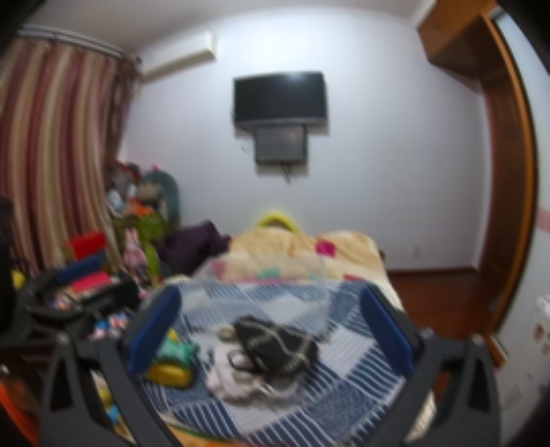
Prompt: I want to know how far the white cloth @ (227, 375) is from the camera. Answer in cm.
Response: about 21 centimeters

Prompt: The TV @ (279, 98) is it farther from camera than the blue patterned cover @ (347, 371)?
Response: yep

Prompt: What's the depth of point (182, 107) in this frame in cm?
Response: about 165 centimeters

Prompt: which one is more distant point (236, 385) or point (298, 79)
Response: point (298, 79)

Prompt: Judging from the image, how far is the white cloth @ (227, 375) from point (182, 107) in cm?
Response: about 209 centimeters

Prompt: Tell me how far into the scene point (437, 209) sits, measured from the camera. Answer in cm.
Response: about 144 centimeters

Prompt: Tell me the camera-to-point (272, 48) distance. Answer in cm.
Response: about 136 centimeters

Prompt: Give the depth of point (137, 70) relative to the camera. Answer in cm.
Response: about 157 centimeters

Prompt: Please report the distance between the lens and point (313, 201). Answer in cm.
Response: about 166 centimeters

